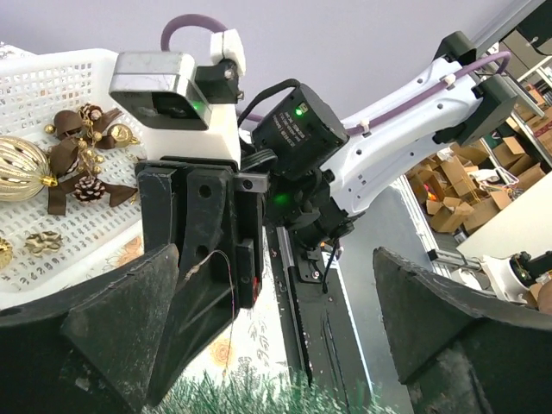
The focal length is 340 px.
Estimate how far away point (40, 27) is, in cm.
56.3
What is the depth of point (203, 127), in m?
0.186
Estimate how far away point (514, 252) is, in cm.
269.2
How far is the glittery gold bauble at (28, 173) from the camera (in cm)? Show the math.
Physical size ≈ 6.6 cm
Edges: (28, 142), (28, 198)
Apparent size = 198 − 142 = 56 px
Distance = focal length × physical size / apparent size = 340 × 6.6 / 56 = 40.1 cm
